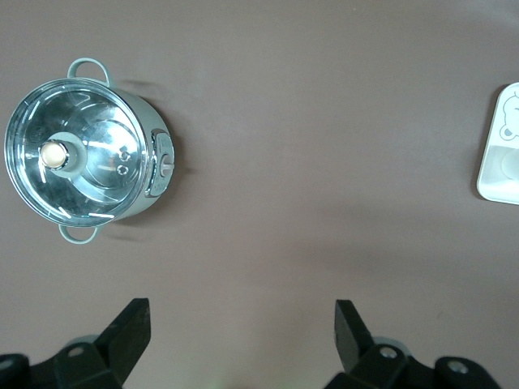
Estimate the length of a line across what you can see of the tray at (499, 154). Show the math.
True span ≈ 19.5 cm
Edge pixels: (497, 98), (497, 202)
Span in the image = 202 − 98 = 104 px
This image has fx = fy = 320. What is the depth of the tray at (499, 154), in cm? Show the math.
Depth = focal length × true span ÷ span in the image = 320 × 19.5 ÷ 104 = 60.0 cm
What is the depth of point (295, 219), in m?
0.637
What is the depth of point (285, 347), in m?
0.673
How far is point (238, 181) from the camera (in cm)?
63.4
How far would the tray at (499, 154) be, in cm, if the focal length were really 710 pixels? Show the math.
Depth = focal length × true span ÷ span in the image = 710 × 19.5 ÷ 104 = 133.1 cm
